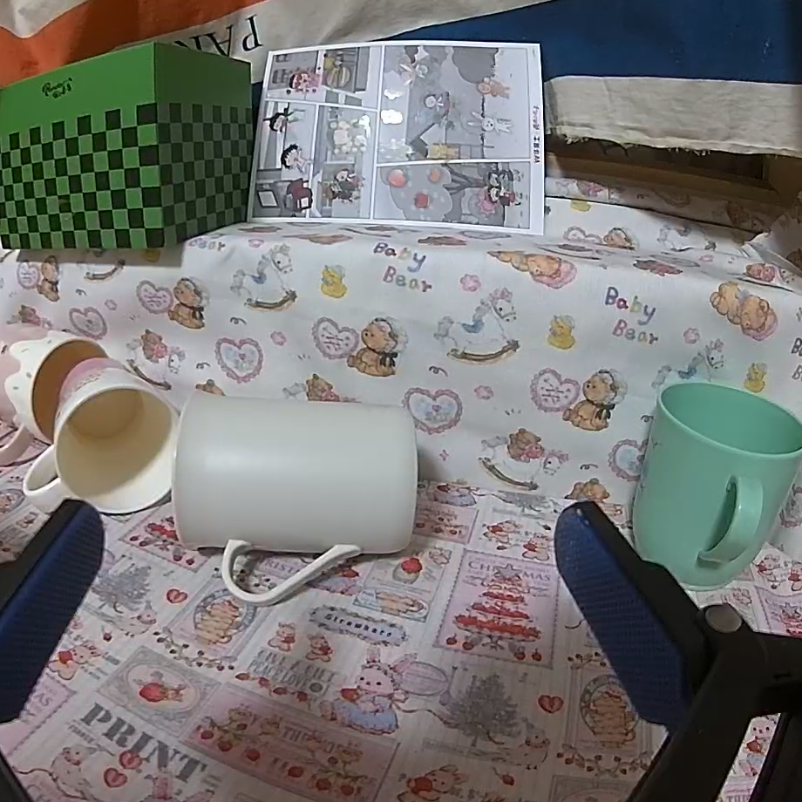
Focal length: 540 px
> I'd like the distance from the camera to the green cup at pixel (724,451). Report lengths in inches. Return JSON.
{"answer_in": 7.3}
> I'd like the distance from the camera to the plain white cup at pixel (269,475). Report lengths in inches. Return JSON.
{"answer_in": 9.1}
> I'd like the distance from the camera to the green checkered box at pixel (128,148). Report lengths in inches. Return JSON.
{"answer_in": 11.9}
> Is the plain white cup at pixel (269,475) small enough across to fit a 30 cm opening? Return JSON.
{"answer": true}
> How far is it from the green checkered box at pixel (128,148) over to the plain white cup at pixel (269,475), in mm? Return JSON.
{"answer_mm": 219}
